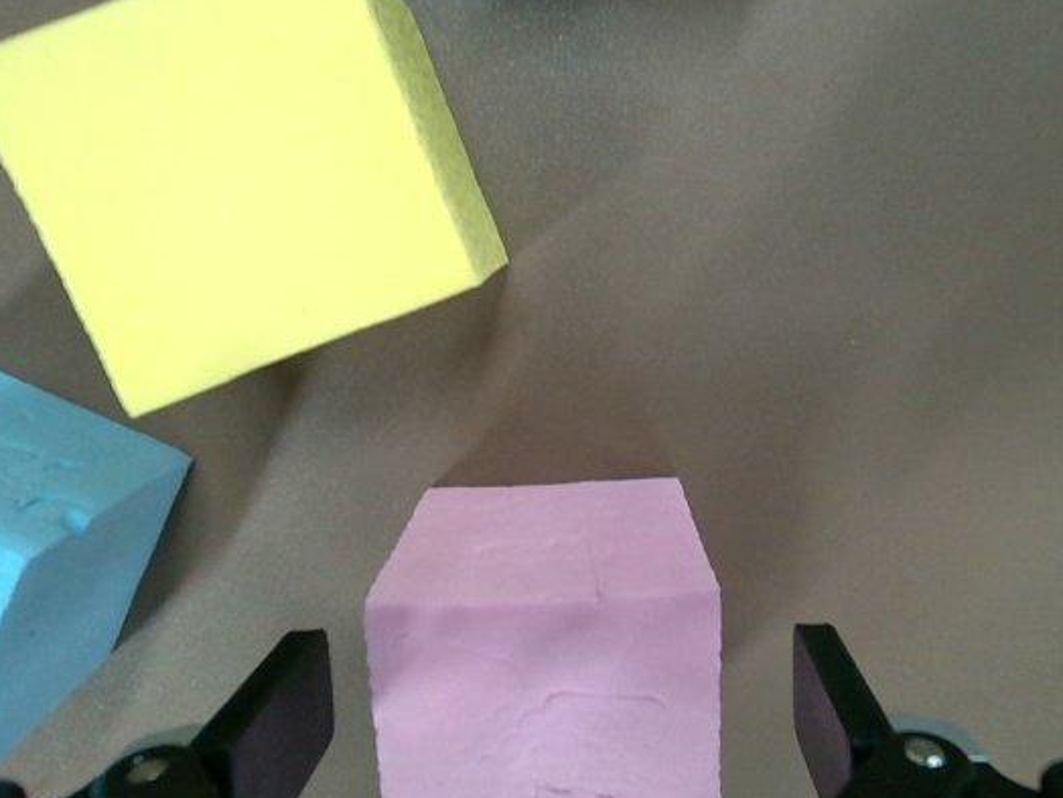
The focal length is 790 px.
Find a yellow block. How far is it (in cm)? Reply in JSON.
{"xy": [230, 143], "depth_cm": 12.0}
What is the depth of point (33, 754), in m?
0.201
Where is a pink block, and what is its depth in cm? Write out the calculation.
Position in the image: (544, 616)
Edges: (370, 661), (719, 658)
Apparent size = √((719 − 370)² + (661 − 658)²) = 349 px
Physical size ≈ 5.9 cm
Depth = focal length × physical size / apparent size = 790 × 5.9 / 349 = 13.4 cm
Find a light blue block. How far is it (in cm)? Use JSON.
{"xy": [67, 492], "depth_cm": 15.3}
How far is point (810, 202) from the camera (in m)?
0.185
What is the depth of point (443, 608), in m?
0.131
